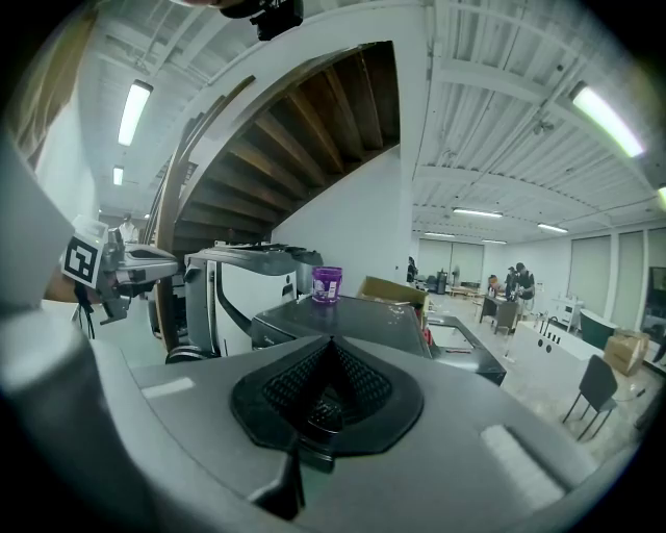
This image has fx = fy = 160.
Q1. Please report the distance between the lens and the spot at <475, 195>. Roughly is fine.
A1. 235cm

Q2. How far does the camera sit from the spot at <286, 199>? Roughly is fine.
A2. 185cm

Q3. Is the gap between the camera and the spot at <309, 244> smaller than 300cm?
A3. yes

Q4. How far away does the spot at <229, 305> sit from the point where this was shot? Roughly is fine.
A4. 71cm

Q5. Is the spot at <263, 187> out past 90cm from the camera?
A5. yes

